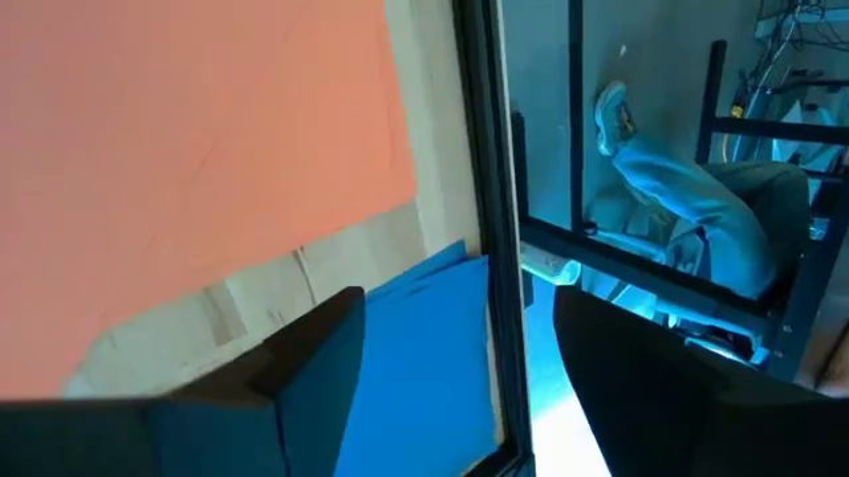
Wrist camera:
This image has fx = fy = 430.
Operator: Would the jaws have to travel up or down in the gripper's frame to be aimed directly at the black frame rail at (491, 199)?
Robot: Shift down.
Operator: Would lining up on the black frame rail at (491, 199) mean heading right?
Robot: Yes
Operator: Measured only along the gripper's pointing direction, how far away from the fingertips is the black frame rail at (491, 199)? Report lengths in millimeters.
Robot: 226 mm more.
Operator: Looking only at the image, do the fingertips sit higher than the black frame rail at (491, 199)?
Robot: No.
